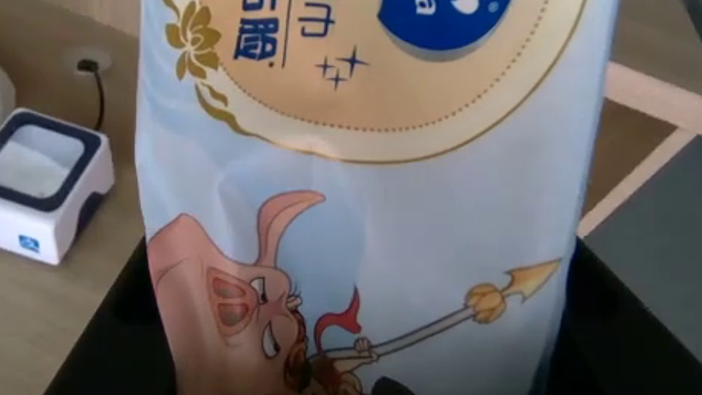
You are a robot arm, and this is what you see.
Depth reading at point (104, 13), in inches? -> ~25.0 inches
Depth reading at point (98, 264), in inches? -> ~17.3 inches
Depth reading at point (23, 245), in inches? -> ~15.6 inches
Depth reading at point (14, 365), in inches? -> ~14.3 inches
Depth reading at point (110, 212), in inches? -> ~18.9 inches
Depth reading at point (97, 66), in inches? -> ~24.5 inches
